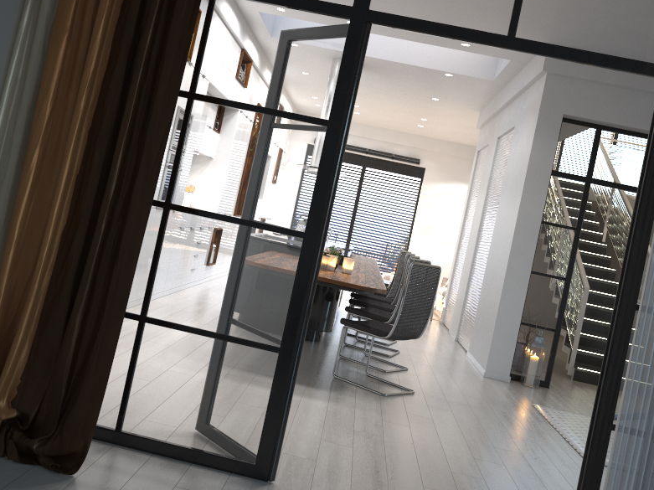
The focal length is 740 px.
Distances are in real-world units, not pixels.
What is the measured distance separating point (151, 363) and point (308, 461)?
956 millimetres

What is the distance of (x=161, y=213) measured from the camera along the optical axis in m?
3.35

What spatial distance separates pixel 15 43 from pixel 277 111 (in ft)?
3.76

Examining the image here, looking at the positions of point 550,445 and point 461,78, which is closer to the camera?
point 550,445

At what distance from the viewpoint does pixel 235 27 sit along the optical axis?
332 cm

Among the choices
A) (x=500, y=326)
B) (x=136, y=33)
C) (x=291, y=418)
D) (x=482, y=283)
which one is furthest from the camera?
(x=482, y=283)

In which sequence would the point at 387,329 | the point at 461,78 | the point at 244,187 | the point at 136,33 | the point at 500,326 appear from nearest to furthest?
the point at 136,33 < the point at 244,187 < the point at 387,329 < the point at 500,326 < the point at 461,78

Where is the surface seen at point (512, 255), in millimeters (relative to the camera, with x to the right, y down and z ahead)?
(1835, 103, 7412)

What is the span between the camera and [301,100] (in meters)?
3.31

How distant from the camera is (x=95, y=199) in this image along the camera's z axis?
3.04m

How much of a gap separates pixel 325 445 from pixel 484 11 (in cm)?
238

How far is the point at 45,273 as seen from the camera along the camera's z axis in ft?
10.0

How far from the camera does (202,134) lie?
10.9ft

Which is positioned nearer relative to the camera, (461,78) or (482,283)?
(482,283)

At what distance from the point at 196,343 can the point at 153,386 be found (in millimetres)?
274

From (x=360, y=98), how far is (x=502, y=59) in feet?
13.5

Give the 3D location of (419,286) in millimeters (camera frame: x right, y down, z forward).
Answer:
(699, 309, 5695)

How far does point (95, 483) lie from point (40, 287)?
2.65 feet

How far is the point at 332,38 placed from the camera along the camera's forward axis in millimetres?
3298

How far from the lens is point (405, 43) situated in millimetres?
9383

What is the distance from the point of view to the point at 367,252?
16.1 metres

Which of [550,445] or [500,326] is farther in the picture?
[500,326]

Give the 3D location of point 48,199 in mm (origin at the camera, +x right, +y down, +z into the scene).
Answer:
(-1165, -188, 3066)
